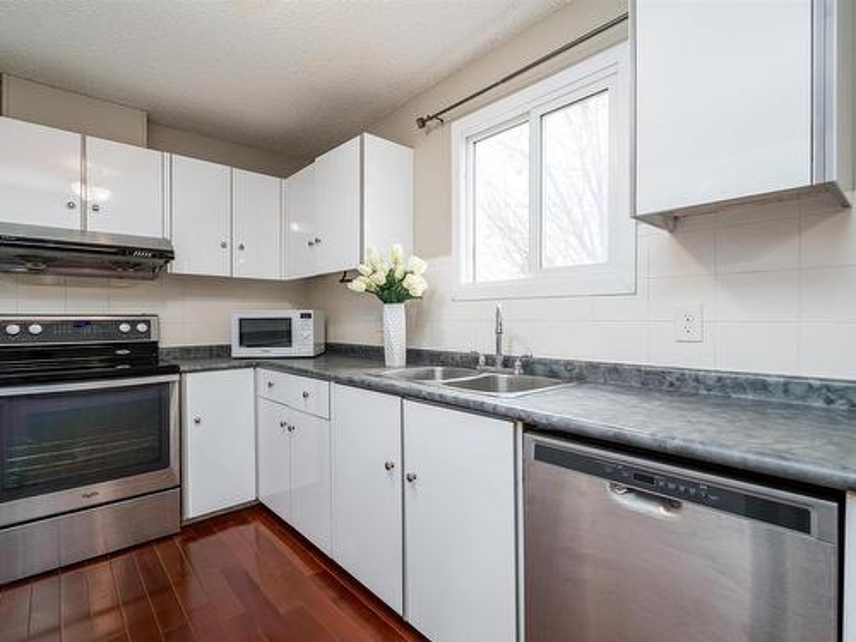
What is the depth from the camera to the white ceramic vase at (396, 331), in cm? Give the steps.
Edge pixels: (394, 303), (394, 368)
Physical size across the line of sight ≈ 33.7 cm
Size in the image = 368 - 303 = 65 px
Focal length ≈ 430 px
Distance = focal length * physical size / size in the image = 430 * 33.7 / 65 = 222.9 cm
